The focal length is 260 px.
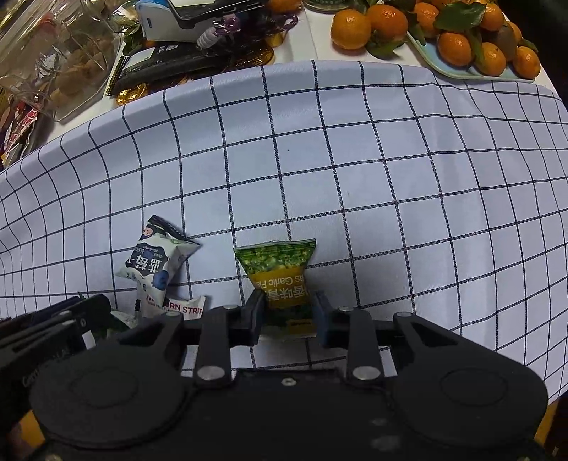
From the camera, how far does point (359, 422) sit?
41 mm

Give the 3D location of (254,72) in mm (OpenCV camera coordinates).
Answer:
(-28, -126, 181)

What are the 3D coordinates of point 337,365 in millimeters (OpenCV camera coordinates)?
(35, 98, 176)

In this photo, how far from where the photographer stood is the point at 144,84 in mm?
205

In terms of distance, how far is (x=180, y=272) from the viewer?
7.72 inches

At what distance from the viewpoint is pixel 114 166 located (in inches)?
8.21

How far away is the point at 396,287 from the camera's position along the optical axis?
18.1 centimetres

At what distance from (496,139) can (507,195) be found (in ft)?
0.19

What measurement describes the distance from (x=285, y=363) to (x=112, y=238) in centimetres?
18.8

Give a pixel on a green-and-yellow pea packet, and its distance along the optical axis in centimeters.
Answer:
(284, 273), 14.6 centimeters

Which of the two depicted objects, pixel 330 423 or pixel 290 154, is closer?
pixel 330 423

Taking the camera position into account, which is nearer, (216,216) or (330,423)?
(330,423)

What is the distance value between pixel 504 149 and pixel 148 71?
35.9 centimetres

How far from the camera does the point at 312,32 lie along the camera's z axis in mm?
218

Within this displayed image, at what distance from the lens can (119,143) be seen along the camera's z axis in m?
0.20

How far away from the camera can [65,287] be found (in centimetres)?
20.6

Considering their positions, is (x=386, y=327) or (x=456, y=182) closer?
(x=386, y=327)

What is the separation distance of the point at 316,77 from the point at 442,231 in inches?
6.26
